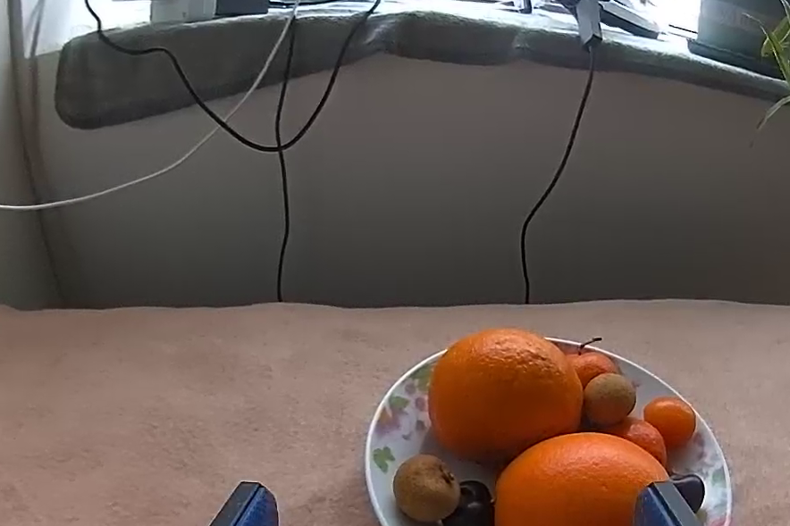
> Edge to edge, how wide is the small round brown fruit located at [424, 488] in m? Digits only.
0.025
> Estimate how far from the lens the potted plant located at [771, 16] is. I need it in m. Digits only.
0.421
